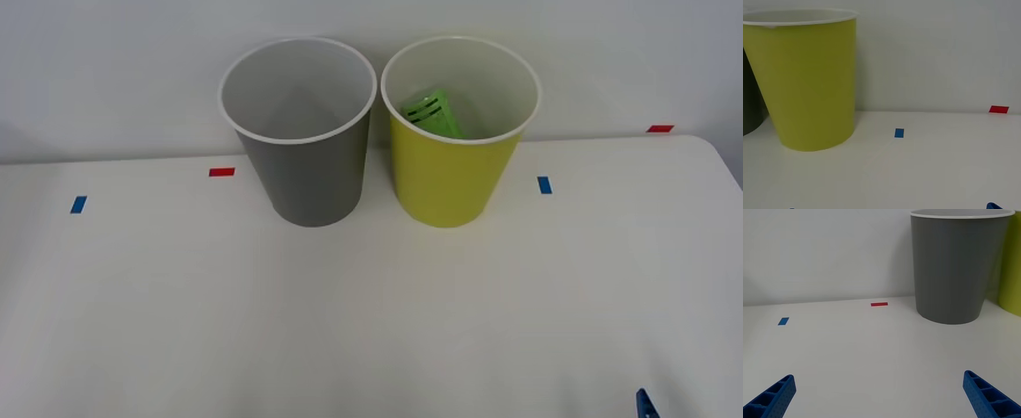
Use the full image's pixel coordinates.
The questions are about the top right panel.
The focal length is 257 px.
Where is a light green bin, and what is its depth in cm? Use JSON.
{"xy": [808, 84], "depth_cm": 41.6}
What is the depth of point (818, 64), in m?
0.404
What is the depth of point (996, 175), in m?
0.438
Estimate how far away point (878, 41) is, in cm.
55.3
